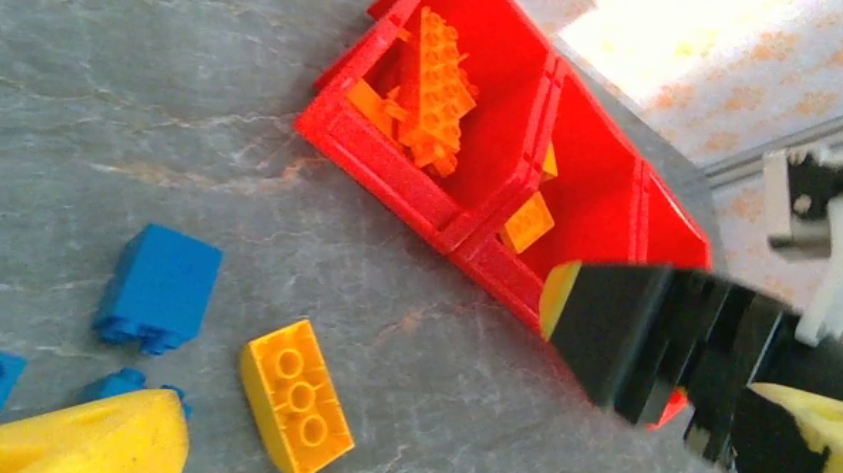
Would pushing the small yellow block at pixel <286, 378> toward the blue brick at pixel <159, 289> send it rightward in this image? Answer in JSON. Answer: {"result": "no"}
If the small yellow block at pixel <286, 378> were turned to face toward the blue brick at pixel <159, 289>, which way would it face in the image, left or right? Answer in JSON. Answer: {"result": "left"}
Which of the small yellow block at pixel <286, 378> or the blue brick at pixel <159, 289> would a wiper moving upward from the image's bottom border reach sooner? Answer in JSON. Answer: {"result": "the small yellow block"}
